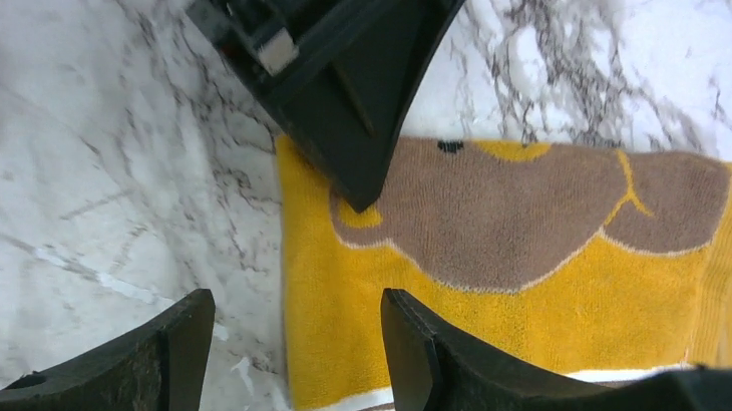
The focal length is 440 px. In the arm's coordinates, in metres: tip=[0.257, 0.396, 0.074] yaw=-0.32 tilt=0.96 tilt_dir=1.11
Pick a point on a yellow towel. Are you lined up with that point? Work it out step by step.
Yellow towel: at (564, 245)
Where the gripper would land, going straight down: (279, 290)
Gap right in the picture ≈ 0.147 m
Gap up in the picture ≈ 0.023 m
Picture right, in the arm's axes = (cos(yaw), sin(yaw)) = (cos(-0.32), sin(-0.32)) = (0.949, -0.315)
Picture up, in the arm's axes = (-sin(yaw), cos(yaw)) = (0.315, 0.949)
Move = gap right × picture right + gap up × picture up = 0.147 × (0.949, -0.315) + 0.023 × (0.315, 0.949) = (0.147, -0.024) m
Goal = tip + move = (0.257, 0.396) + (0.147, -0.024) = (0.404, 0.372) m
Distance to move = √(0.147² + (-0.024)²) = 0.149 m
Lined up (within 0.02 m)? 0.149 ≥ 0.02, so no
